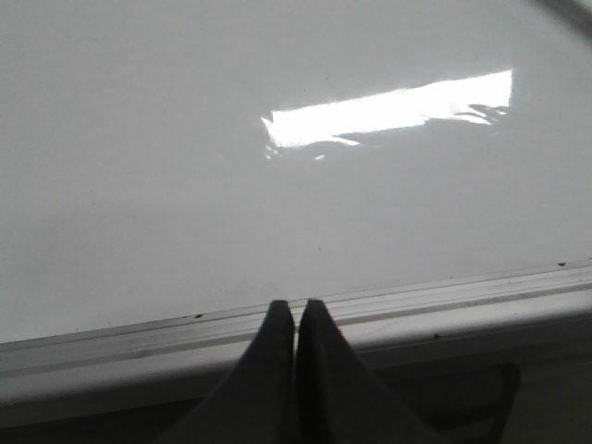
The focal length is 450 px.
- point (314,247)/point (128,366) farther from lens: point (314,247)
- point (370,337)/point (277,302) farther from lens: point (370,337)
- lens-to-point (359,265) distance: 0.168 metres
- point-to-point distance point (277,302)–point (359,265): 0.064 metres
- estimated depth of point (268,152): 0.180 metres
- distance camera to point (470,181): 0.181 metres
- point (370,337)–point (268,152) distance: 0.079 metres
